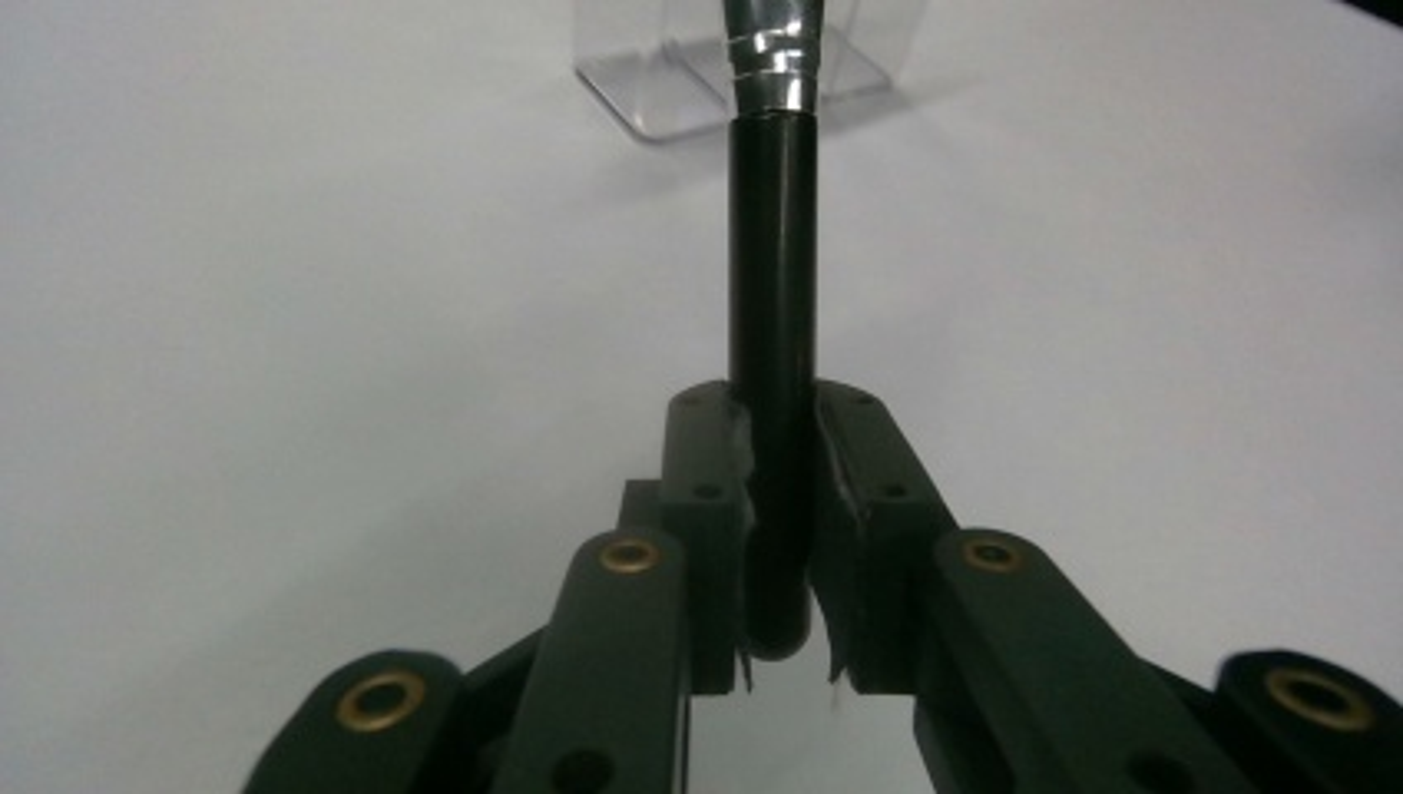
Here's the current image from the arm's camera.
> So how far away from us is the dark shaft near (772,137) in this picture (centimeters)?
7.8 centimeters.
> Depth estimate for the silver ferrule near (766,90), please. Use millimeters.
78 millimeters.
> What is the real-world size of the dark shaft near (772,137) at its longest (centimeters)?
6.4 centimeters.
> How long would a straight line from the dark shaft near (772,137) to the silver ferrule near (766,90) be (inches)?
0.2 inches.
